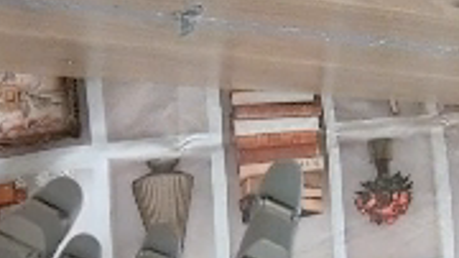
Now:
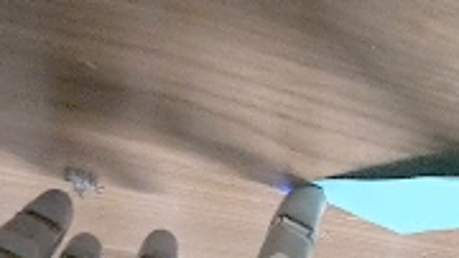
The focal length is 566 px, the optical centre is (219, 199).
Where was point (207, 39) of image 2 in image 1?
out of view
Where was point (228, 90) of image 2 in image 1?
out of view
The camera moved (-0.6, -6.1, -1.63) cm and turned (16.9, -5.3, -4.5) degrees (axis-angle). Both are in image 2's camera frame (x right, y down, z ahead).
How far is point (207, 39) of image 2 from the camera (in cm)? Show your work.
Same point in image 1: out of view, so can't triangulate
Depth ~ 11.7 cm
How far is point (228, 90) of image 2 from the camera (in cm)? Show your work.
Same point in image 1: out of view, so can't triangulate
Depth ~ 13.7 cm
